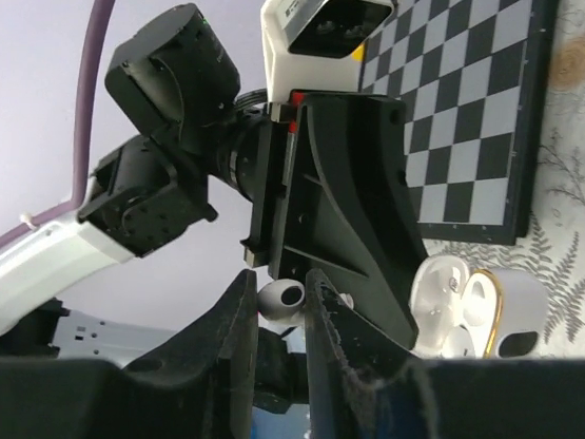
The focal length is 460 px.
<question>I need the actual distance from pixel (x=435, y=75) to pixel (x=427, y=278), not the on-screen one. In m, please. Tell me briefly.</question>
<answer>About 0.316m.</answer>
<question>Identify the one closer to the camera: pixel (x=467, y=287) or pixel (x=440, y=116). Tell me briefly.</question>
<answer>Pixel (x=467, y=287) is the nearer one.</answer>
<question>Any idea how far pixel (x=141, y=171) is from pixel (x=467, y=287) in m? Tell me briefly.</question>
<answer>Around 0.222m, point to point.</answer>
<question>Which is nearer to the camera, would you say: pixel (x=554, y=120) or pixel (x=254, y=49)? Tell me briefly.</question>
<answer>Should be pixel (x=554, y=120).</answer>
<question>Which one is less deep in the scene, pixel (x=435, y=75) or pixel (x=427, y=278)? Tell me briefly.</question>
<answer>Pixel (x=427, y=278), I think.</answer>
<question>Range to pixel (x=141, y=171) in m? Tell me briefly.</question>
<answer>Estimated at 0.311m.</answer>
